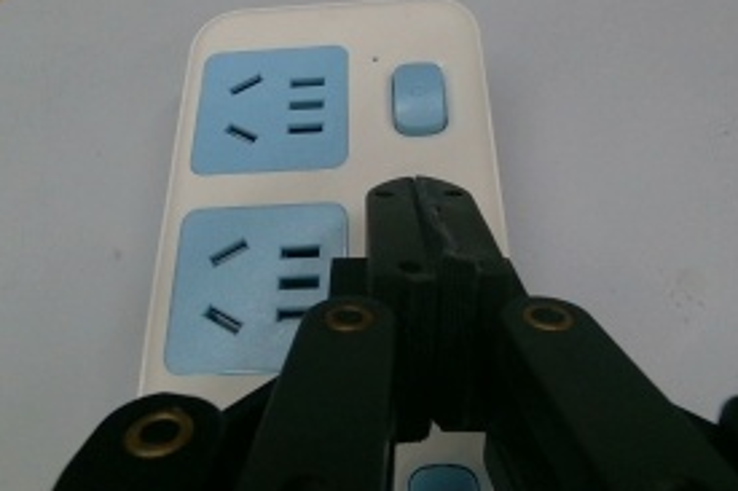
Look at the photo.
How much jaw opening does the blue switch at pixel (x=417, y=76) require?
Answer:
About 0.011 meters.
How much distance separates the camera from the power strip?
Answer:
About 0.130 meters.
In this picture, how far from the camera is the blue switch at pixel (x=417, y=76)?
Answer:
About 0.130 meters.
